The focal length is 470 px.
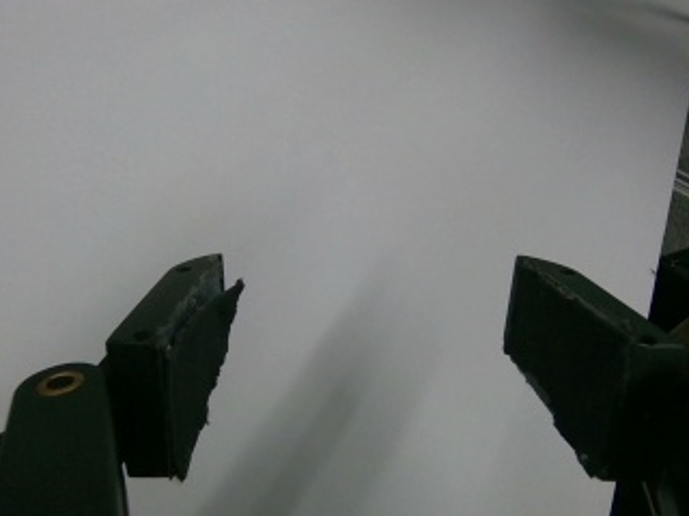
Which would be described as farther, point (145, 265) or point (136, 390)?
point (145, 265)

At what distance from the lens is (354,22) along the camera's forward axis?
11.56 inches

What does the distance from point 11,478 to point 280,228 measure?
0.156m

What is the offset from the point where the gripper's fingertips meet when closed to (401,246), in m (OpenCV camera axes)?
(0.020, -0.013, 0.094)

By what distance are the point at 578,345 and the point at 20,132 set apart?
233 mm

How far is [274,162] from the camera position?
22.0 centimetres

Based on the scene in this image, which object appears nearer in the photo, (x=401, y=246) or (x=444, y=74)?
(x=401, y=246)

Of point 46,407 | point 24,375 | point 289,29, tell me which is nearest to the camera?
point 46,407

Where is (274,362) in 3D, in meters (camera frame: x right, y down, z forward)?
(-0.026, 0.038, 0.170)

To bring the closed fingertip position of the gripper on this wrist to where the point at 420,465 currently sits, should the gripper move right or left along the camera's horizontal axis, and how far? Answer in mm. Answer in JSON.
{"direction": "right", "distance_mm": 20}

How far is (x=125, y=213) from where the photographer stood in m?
0.191

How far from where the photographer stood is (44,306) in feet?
0.538

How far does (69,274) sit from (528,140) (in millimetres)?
236

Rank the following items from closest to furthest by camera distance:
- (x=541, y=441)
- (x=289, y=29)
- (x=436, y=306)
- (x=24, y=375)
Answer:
(x=24, y=375)
(x=541, y=441)
(x=436, y=306)
(x=289, y=29)

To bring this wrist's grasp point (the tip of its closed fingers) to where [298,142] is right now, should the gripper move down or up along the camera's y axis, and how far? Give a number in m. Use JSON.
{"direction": "up", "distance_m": 0.064}

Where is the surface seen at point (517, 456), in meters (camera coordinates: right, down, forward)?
(0.062, 0.071, 0.168)

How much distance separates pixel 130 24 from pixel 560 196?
0.251 m

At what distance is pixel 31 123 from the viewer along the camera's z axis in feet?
0.677

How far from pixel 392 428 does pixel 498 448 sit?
0.039 meters

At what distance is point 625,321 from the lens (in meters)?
0.076

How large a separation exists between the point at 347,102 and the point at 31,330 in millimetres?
182

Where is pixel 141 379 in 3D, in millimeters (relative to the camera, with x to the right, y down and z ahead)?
(-30, 18, 67)

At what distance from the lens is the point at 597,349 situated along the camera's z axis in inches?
3.02

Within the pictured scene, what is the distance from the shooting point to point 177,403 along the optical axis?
0.070 m

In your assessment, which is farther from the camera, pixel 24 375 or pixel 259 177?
pixel 259 177

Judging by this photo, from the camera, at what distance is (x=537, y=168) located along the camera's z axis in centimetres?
25.1

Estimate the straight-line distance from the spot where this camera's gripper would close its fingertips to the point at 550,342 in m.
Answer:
0.042
